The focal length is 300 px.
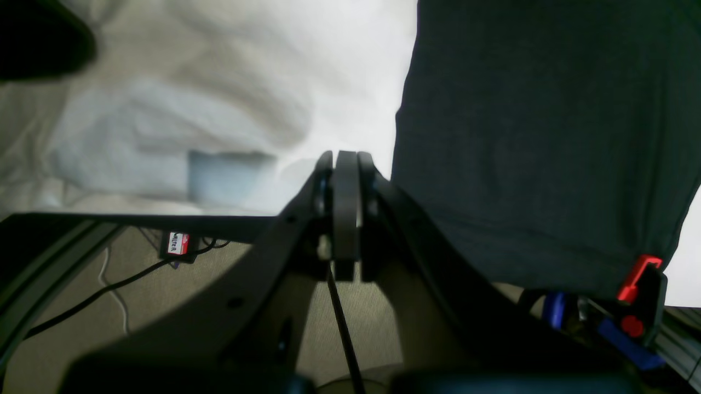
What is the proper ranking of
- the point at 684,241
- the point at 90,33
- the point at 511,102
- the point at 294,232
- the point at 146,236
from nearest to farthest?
the point at 294,232 < the point at 90,33 < the point at 511,102 < the point at 684,241 < the point at 146,236

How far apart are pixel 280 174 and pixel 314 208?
0.364ft

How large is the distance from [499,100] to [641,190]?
193 millimetres

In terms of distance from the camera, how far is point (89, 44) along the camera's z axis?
145 mm

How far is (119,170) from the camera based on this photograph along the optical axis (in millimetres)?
168

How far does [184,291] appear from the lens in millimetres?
956

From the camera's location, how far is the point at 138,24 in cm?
14.7

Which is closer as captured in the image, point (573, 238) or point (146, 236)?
point (573, 238)

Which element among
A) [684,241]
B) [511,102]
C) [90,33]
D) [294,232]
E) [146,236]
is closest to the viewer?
[294,232]

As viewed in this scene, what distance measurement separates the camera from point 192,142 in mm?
172

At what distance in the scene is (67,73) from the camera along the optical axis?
0.147 metres

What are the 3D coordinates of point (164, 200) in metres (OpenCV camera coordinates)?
(-0.113, 0.002, 0.180)

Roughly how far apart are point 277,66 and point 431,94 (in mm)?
98

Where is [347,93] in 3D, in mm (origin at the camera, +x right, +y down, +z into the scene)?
(-3, -63, 183)

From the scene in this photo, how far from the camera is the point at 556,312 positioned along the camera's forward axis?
14.31 inches

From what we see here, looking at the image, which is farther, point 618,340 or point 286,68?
point 618,340

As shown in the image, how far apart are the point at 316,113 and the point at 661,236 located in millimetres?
385

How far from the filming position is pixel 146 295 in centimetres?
93.9

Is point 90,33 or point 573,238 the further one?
point 573,238

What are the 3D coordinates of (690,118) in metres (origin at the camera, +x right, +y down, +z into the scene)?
(0.301, -0.070, 0.261)

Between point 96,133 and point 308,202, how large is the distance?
0.486 ft

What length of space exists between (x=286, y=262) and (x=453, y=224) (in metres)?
0.193

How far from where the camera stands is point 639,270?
0.317 m
